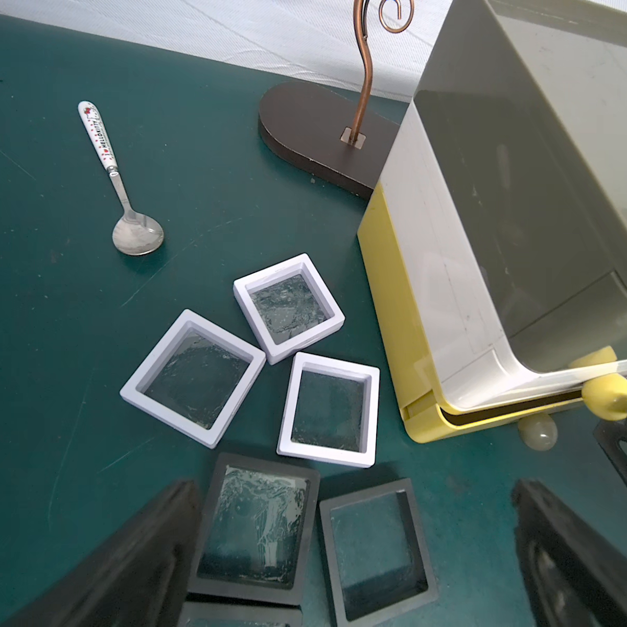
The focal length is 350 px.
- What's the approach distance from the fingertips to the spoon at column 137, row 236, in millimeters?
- approx. 210 millimeters
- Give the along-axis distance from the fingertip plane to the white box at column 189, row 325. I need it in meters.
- approx. 0.165 meters
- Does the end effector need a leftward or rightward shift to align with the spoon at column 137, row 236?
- left
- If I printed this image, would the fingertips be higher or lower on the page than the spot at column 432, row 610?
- higher
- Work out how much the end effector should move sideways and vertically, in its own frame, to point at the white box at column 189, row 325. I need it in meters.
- 0.125 meters left, 0.043 meters down
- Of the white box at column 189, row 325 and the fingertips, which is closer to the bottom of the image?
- the fingertips
